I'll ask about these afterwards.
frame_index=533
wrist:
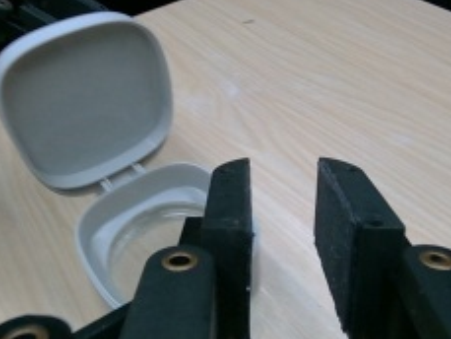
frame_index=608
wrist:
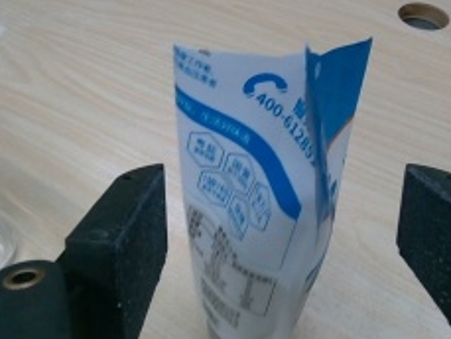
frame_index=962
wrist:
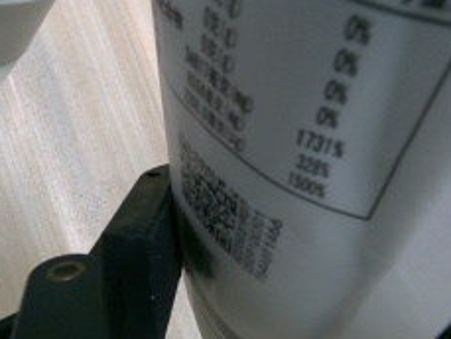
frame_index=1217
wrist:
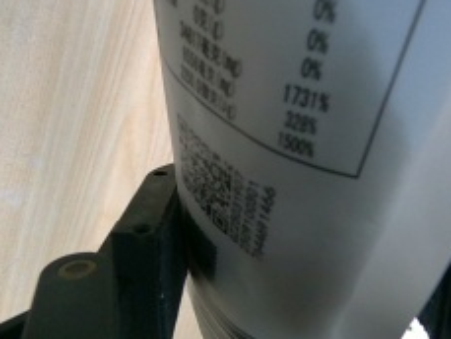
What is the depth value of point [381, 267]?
60 mm
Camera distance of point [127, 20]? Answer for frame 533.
180 mm
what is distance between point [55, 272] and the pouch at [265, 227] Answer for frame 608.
60 mm
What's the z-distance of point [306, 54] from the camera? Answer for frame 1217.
45 mm
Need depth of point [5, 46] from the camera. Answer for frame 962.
115 mm
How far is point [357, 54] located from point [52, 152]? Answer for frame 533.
379 mm
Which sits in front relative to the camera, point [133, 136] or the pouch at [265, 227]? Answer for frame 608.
the pouch at [265, 227]
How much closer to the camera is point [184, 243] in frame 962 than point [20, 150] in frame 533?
100 mm
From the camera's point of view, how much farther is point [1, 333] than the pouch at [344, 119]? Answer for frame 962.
22 mm
